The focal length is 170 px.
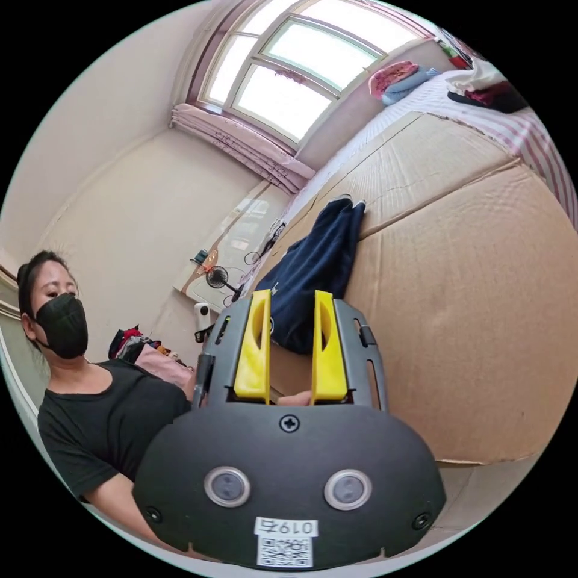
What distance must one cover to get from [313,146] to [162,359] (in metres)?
3.154

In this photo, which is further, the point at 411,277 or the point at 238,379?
the point at 411,277

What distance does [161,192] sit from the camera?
174.7 cm

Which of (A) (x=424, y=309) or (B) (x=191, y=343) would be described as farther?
(B) (x=191, y=343)

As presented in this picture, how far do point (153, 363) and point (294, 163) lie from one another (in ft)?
9.947

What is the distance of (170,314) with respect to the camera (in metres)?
1.585

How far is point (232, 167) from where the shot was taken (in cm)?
232.8

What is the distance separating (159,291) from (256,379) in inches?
83.07

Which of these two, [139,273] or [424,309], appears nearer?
[424,309]

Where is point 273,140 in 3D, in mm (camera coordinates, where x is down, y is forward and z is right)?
(-2551, 2141, -293)

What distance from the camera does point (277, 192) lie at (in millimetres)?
2531

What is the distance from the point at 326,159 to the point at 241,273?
2.066 meters

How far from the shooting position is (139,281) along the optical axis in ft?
4.892

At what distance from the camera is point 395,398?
0.117 metres

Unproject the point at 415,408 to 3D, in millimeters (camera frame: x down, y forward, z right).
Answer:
(95, 97, 104)

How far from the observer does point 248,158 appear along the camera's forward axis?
2.278m

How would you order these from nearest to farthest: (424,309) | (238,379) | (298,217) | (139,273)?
(238,379) → (424,309) → (298,217) → (139,273)

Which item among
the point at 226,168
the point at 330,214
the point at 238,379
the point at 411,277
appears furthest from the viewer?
the point at 226,168

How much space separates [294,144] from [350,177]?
261.9 centimetres

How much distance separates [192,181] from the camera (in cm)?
198.7

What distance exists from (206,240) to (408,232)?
2.217 meters

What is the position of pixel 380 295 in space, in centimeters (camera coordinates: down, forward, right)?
(0.3, 19.4, 11.2)

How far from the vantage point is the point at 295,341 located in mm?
230
